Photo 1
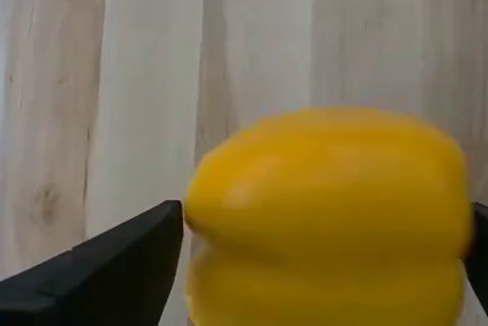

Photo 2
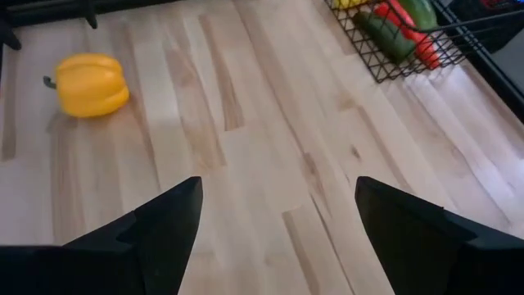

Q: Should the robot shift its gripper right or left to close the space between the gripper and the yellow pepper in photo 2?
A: left
